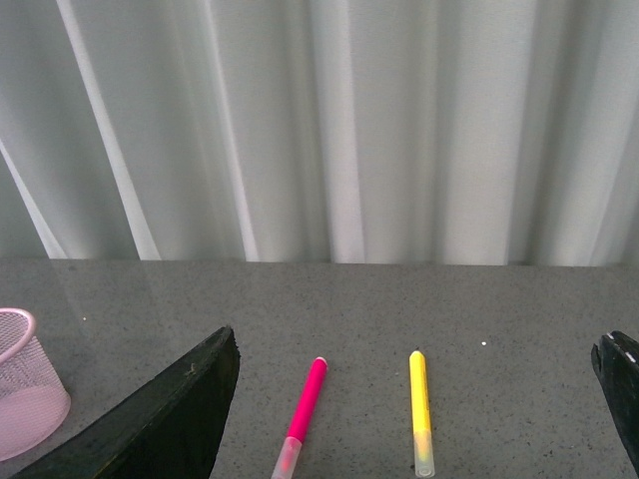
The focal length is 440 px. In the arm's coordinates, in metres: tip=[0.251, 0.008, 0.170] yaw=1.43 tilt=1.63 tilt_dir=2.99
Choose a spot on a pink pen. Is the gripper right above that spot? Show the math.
Pink pen: at (299, 423)
Going straight down, the gripper lands: below the picture
Gap right in the picture ≈ -0.084 m
Gap up in the picture ≈ 0.191 m
Picture right, in the arm's axes = (cos(yaw), sin(yaw)) = (cos(1.43), sin(1.43)) = (0.140, 0.990)
Picture up, in the arm's axes = (-sin(yaw), cos(yaw)) = (-0.990, 0.140)
Move = gap right × picture right + gap up × picture up = -0.084 × (0.140, 0.990) + 0.191 × (-0.990, 0.140) = (-0.201, -0.056) m
Goal = tip + move = (0.251, 0.008) + (-0.201, -0.056) = (0.050, -0.048) m
Length of the move = √((-0.201)² + (-0.056)²) = 0.209 m
Lined up (within 0.02 m)? 0.209 ≥ 0.02, so no
